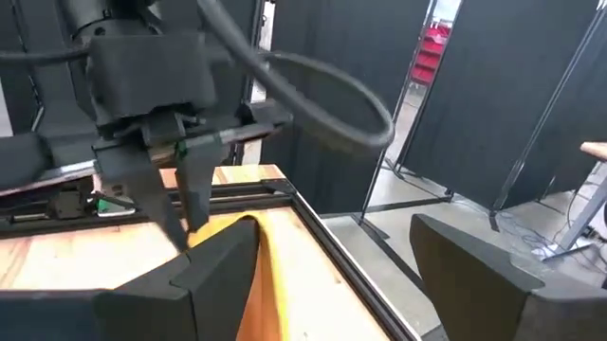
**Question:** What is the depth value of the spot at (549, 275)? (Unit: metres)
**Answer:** 0.06

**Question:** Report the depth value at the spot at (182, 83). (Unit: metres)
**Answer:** 0.15

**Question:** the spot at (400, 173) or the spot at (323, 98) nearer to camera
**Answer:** spot at (323, 98)

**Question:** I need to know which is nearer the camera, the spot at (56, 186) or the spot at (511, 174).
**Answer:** spot at (56, 186)

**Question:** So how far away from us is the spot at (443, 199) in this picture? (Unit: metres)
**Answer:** 2.53

